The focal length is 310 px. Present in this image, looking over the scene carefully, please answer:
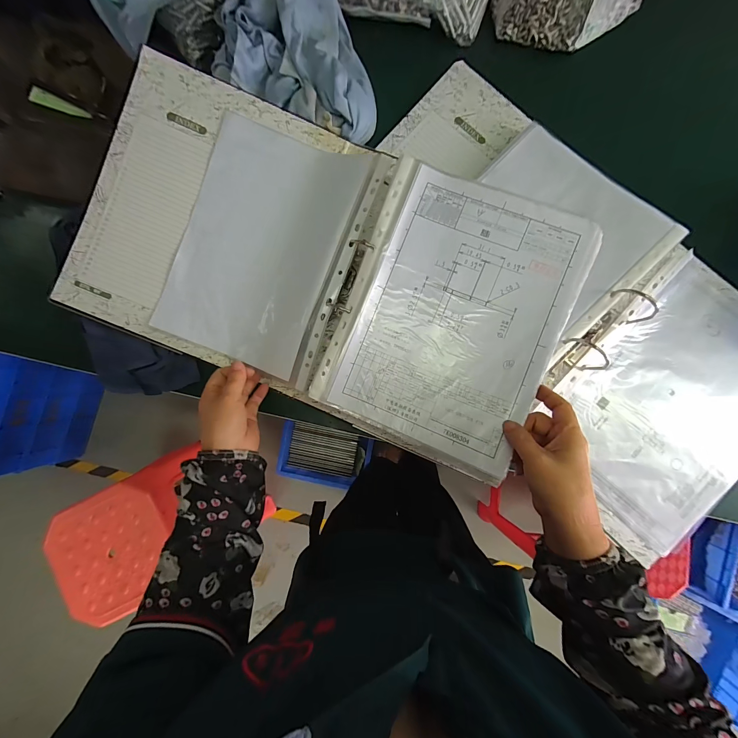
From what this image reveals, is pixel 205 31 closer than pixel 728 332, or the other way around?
pixel 728 332

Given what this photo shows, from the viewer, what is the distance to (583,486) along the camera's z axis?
27.1 cm

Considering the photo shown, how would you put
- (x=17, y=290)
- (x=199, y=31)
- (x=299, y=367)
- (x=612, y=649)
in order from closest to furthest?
1. (x=612, y=649)
2. (x=299, y=367)
3. (x=199, y=31)
4. (x=17, y=290)

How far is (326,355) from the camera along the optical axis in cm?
37.4

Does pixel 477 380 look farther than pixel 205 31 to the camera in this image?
No

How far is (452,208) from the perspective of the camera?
36.6cm

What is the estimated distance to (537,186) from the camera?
404mm

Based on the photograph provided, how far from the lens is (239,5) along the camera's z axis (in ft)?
1.320

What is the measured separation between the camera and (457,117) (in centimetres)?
43.7

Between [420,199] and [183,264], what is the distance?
32.0 cm

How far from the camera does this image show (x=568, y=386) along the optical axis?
15.89 inches

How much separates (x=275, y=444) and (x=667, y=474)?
1.033 metres

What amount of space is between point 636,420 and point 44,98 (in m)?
0.930

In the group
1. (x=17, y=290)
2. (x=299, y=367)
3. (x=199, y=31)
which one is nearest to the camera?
(x=299, y=367)

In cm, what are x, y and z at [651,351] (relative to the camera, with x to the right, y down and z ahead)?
(36.4, -2.3, 40.5)

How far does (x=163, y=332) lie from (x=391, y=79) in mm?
515

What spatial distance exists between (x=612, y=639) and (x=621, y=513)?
0.648ft

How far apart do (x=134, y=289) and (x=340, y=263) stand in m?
0.282

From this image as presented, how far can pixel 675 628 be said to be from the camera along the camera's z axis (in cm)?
96.3

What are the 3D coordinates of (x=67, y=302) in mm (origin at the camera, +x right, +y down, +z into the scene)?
(-399, -88, 416)

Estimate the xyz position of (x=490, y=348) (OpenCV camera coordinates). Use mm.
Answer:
(138, -23, 356)

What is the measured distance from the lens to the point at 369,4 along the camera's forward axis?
43.2cm
